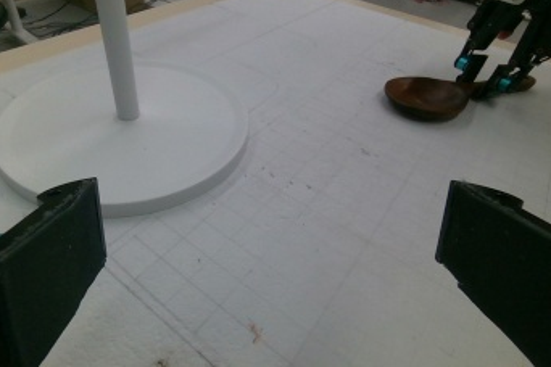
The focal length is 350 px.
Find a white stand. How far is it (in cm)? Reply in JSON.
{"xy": [158, 158], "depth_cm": 26.4}
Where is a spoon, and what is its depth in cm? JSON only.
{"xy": [430, 98], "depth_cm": 36.7}
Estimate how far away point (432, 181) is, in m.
0.28
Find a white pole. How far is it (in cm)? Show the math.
Position in the image: (123, 61)
Endpoints: (105, 52), (130, 47)
Size in the image = sqrt((130 - 105)^2 + (52 - 47)^2) = 25 px
True size: about 1.9 cm
Depth = focal length * true size / size in the image = 350 * 1.9 / 25 = 26.6 cm
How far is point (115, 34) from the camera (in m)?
0.25
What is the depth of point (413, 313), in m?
0.20
